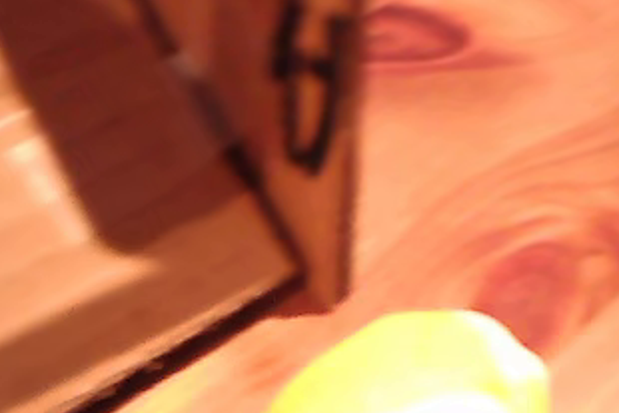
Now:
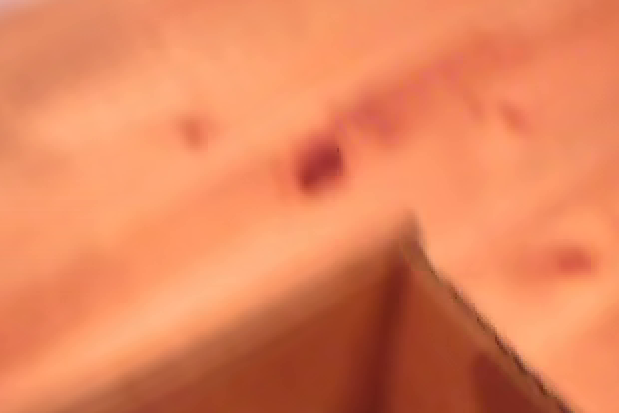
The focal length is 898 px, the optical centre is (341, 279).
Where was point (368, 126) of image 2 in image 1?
out of view
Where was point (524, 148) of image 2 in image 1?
out of view
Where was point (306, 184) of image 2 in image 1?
out of view
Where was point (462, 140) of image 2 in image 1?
out of view
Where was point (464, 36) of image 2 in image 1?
out of view
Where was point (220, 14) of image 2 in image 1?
out of view
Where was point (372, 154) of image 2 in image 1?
out of view
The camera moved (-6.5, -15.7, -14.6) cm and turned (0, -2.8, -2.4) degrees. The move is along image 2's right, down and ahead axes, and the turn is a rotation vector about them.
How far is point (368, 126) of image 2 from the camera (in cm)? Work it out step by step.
Match in image 1: out of view, so can't triangulate
Depth ≈ 48.5 cm
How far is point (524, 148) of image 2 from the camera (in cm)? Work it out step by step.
Match in image 1: out of view, so can't triangulate
Depth ≈ 47.9 cm
